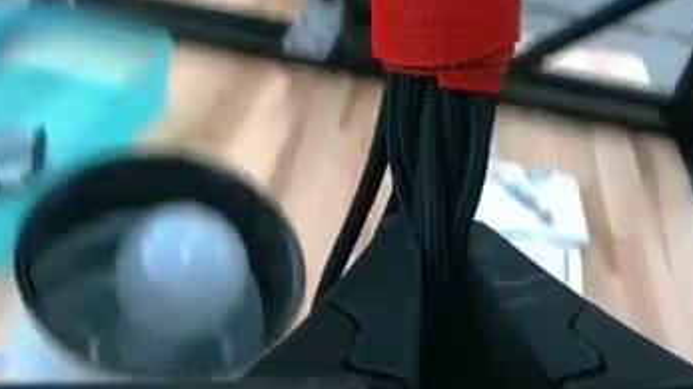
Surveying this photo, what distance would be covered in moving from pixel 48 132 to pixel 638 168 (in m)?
0.560

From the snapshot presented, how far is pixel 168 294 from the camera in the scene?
26.4 cm

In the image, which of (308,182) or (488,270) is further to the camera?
(308,182)

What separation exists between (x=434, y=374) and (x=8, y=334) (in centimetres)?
41.7

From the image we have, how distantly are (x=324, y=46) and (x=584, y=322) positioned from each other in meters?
0.661

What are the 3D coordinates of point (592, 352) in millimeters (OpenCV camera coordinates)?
(24, 15, 64)

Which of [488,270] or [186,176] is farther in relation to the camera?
[186,176]

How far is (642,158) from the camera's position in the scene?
65.0 centimetres

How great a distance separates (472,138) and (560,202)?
0.519 meters

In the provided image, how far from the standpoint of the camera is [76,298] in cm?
27.0

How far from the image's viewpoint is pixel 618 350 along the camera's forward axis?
64mm

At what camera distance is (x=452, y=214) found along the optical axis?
94 mm

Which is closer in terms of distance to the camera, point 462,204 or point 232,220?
point 462,204

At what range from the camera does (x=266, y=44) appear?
0.709 m

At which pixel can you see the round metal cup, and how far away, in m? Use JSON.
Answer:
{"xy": [150, 268], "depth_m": 0.267}

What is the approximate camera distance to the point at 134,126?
583 mm

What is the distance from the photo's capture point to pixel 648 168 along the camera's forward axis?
0.637 meters

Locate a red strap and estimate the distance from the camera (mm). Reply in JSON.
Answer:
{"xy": [444, 22], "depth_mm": 85}

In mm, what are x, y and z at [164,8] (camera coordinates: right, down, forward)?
(-210, -216, 742)
